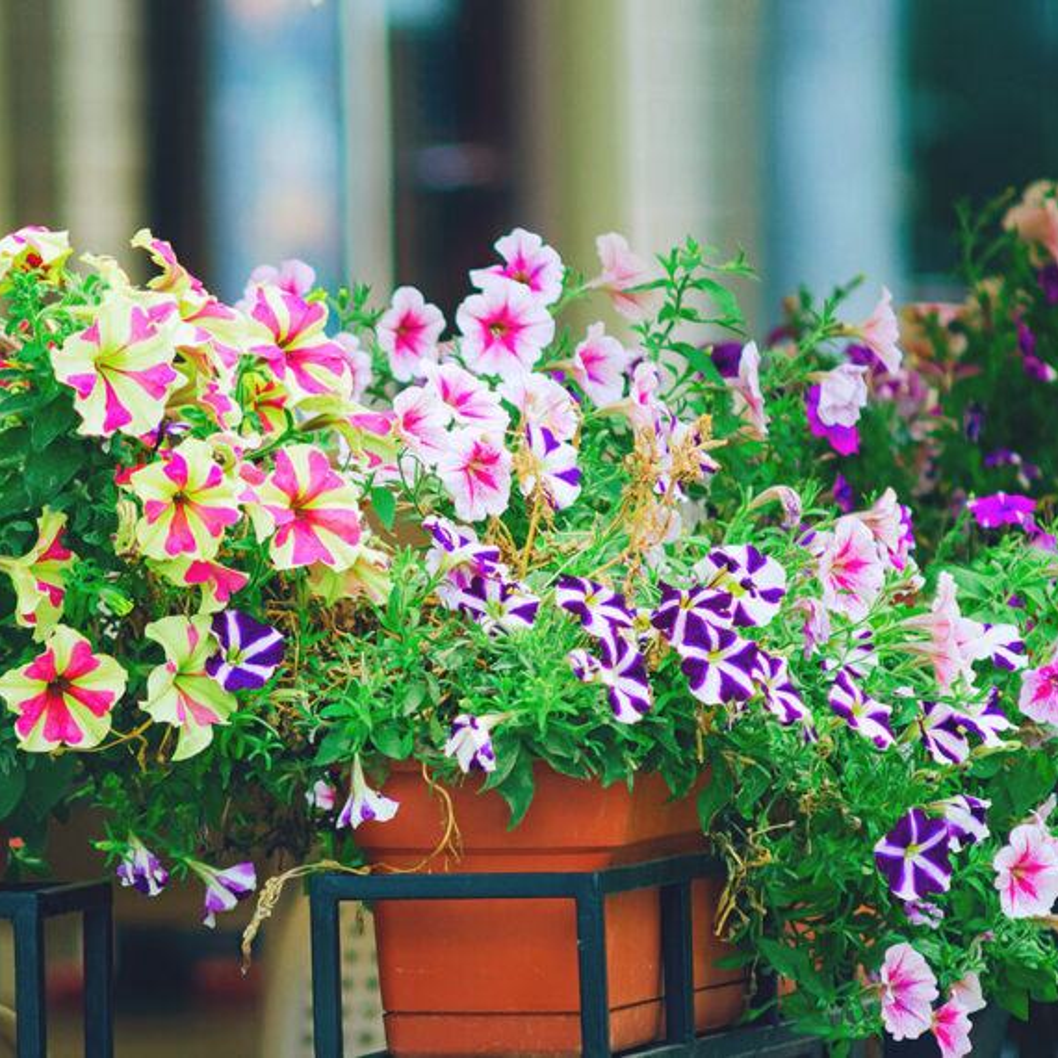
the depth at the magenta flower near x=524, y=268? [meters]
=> 1.576 meters, roughly.
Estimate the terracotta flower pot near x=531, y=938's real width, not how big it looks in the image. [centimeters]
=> Looks like 16.6 centimeters.
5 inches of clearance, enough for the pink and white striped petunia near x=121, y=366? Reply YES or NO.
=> YES.
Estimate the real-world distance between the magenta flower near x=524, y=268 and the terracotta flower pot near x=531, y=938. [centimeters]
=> About 37.8 centimeters, straight-line.
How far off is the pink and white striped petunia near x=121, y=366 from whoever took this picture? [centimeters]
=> It's 136.2 centimeters away.
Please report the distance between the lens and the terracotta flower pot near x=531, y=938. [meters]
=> 1.414 meters, roughly.
